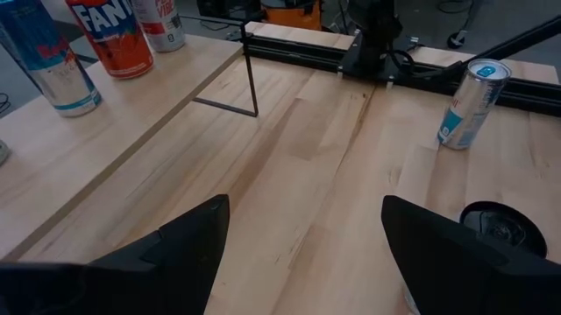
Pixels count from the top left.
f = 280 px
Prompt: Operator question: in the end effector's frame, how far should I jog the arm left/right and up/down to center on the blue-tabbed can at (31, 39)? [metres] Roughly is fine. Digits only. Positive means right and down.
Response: -0.26, -0.07

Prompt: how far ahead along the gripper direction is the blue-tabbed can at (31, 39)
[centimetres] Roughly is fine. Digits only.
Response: 20

